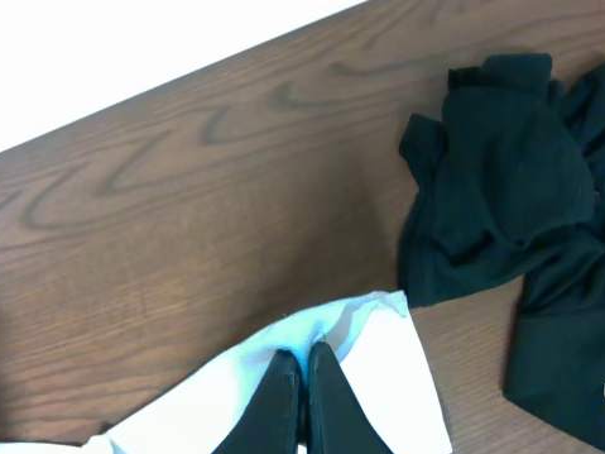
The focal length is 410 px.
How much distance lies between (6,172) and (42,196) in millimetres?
67

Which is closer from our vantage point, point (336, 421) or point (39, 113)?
point (336, 421)

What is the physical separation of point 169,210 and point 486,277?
0.33m

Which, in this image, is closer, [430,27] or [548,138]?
[548,138]

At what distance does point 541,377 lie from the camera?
1.128 ft

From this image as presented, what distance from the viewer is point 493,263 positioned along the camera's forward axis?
13.95 inches

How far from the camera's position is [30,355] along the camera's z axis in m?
0.45

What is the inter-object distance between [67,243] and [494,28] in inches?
20.97

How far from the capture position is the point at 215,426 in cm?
38.3

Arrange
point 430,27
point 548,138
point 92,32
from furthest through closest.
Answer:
point 430,27 → point 92,32 → point 548,138

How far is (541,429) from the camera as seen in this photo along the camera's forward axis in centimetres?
34.3

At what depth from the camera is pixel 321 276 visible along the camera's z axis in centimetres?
41.0

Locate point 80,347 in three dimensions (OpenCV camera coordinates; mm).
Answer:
(-239, 129, 440)

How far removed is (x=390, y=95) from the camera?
0.44 meters

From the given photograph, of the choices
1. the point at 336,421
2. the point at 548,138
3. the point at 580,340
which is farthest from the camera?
the point at 580,340

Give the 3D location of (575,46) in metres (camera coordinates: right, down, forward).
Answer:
(0.280, -0.186, 0.415)

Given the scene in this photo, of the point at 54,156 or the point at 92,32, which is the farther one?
the point at 54,156

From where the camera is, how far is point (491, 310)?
1.221 ft

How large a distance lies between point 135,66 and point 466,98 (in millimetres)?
354

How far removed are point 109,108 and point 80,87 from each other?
0.148 ft

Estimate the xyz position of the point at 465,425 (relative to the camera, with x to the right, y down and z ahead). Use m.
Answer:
(0.142, 0.173, 0.354)

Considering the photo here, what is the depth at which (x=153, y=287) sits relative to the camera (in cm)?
44.0

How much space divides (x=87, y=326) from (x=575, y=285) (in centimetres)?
48.0
